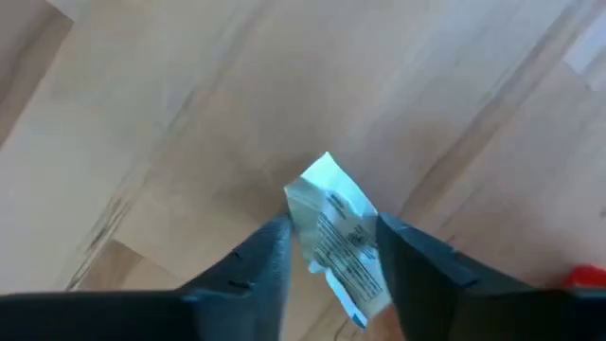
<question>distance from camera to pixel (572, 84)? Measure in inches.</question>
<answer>4.1</answer>
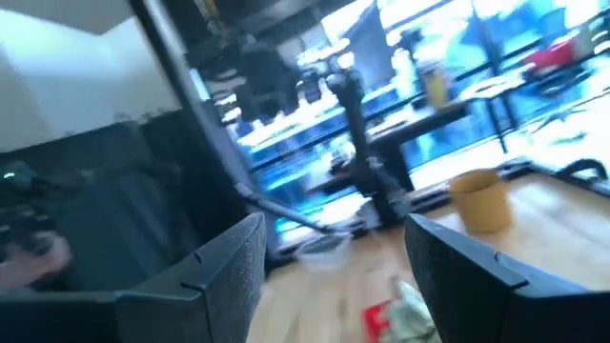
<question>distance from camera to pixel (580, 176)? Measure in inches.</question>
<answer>23.8</answer>
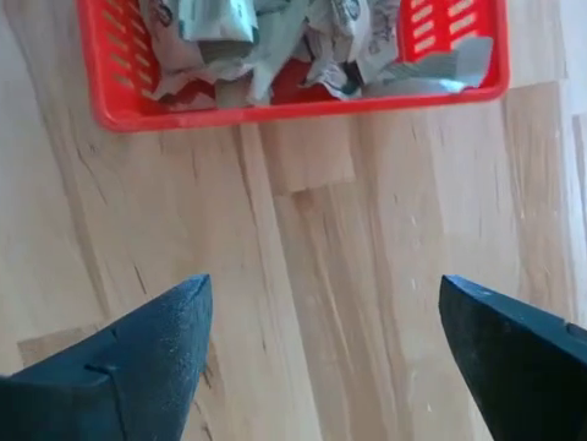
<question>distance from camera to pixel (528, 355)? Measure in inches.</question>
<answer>2.8</answer>
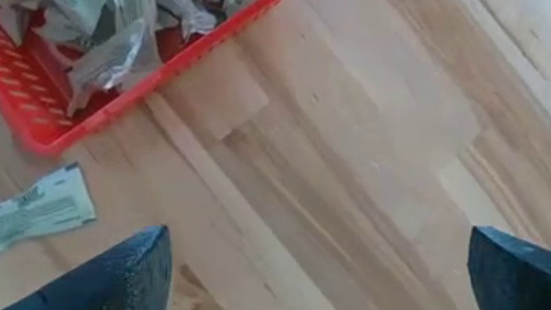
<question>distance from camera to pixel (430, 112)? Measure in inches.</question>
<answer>10.9</answer>
